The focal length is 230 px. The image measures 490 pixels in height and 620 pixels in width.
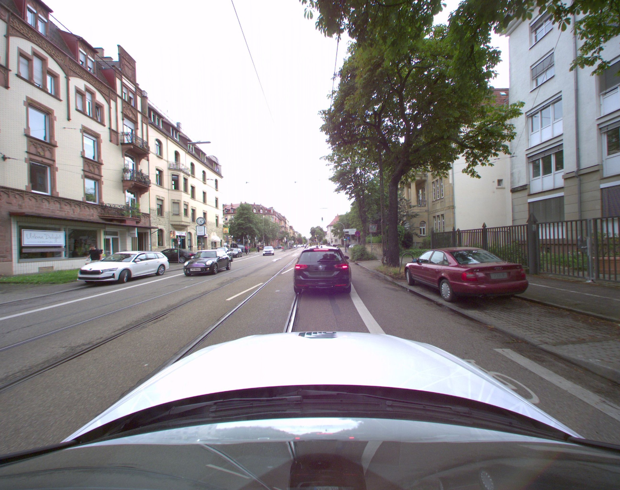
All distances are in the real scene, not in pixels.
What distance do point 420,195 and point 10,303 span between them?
114 ft

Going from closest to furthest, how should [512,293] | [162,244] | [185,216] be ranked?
1. [512,293]
2. [162,244]
3. [185,216]

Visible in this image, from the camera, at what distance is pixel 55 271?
13154 mm

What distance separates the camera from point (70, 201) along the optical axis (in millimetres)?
16867

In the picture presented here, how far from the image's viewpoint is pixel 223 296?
23.3 feet

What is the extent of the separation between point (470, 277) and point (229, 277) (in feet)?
33.2

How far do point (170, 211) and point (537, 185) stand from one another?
3492cm

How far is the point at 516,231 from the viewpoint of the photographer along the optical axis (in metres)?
9.77

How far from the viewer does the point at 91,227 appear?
60.6 feet

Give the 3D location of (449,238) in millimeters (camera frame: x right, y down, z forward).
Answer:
(8442, -297, 14505)

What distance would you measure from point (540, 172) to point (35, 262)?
32387 mm

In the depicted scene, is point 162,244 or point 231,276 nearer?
point 231,276

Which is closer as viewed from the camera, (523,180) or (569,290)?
(569,290)

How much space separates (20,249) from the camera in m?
13.9

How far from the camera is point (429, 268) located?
23.5ft

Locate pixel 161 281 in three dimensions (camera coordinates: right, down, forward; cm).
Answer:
(-735, 180, 1113)

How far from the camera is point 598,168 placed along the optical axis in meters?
11.6

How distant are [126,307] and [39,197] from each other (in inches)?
631

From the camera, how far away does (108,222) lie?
20092mm

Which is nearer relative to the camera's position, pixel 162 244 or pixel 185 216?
pixel 162 244

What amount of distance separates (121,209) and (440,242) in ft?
88.7

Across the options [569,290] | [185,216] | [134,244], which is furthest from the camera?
[185,216]

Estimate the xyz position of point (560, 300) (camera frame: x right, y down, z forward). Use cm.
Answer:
(570, 130, 538)
